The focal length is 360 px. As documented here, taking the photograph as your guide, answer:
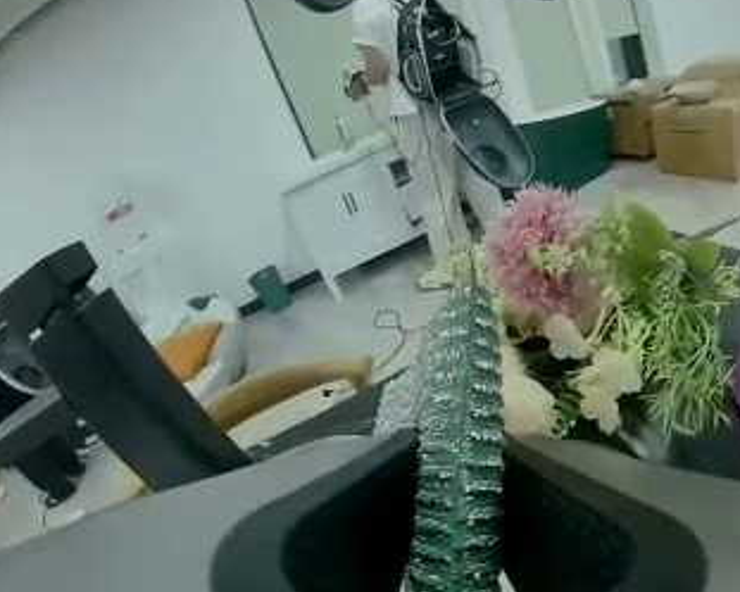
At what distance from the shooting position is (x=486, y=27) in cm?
208.2

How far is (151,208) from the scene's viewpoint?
2.278m

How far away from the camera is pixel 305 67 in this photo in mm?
2203

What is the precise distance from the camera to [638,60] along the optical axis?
2429mm

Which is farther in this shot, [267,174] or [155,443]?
[267,174]

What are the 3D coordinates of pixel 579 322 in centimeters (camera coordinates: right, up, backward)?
(9.8, -1.4, -15.3)

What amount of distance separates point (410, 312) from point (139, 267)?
1.687 meters

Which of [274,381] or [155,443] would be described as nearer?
[155,443]

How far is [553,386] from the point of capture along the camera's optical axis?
0.162 m

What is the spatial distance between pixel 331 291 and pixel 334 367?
1.831m

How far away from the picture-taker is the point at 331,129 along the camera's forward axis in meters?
2.378

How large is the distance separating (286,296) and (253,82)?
4.820 ft

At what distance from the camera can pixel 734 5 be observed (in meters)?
1.410

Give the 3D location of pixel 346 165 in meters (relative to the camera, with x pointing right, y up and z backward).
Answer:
(-0.156, 0.758, -2.035)

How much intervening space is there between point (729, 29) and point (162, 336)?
4.850m

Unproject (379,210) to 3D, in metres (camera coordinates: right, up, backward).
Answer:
(0.049, 0.521, -2.163)

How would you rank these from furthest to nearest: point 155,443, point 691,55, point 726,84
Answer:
point 691,55 > point 726,84 > point 155,443

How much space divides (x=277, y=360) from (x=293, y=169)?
124.9cm

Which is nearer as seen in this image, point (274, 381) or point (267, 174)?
point (274, 381)

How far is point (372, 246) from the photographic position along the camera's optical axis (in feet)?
7.323

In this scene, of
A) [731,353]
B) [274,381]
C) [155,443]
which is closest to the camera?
[731,353]

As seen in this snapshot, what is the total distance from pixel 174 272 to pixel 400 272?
149.6cm

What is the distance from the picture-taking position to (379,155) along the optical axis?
2.051m
